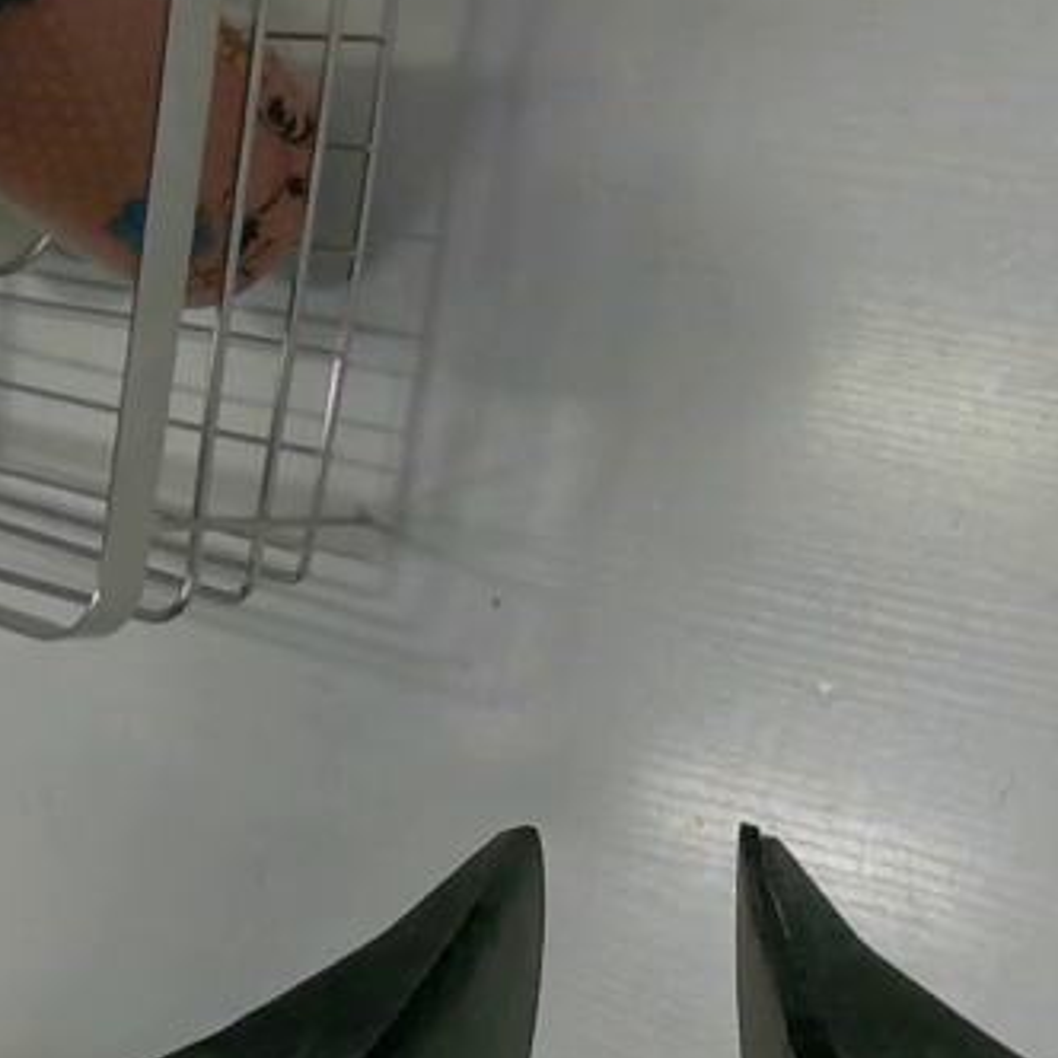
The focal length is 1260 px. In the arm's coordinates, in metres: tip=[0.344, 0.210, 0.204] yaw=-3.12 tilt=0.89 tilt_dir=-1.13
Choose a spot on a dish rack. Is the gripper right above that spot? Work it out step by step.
Dish rack: at (55, 450)
Where the gripper would land: (1012, 722)
Error right in the image ≈ -0.353 m
Error up in the image ≈ 0.088 m
Image right, in the arm's axes = (cos(yaw), sin(yaw)) = (cos(-3.12), sin(-3.12)) = (-1.000, -0.022)
Image up, in the arm's axes = (-sin(yaw), cos(yaw)) = (0.022, -1.000)
Move = error right × image right + error up × image up = -0.353 × (-1.000, -0.022) + 0.088 × (0.022, -1.000) = (0.355, -0.080) m
Goal = tip + move = (0.344, 0.210) + (0.355, -0.080) = (0.699, 0.130) m
Distance to move = √(0.355² + (-0.080)²) = 0.364 m
Lined up (within 0.02 m)? 0.364 ≥ 0.02, so no
